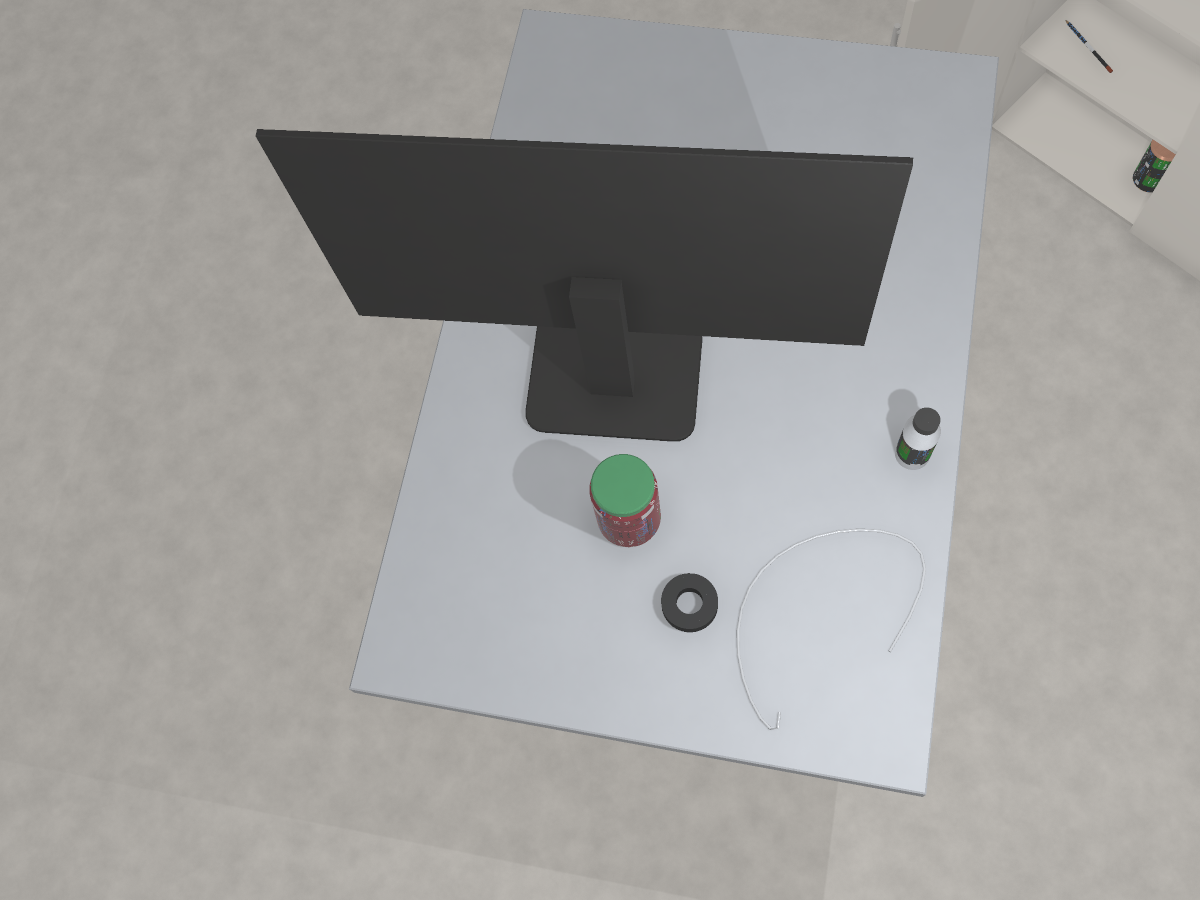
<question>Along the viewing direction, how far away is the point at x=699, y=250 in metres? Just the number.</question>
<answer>1.30</answer>
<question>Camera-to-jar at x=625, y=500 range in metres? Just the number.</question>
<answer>1.44</answer>
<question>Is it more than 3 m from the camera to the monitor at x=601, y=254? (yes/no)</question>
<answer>No</answer>
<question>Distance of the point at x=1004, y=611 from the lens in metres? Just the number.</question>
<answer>2.31</answer>
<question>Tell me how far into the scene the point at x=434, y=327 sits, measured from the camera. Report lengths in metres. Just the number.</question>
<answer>2.61</answer>
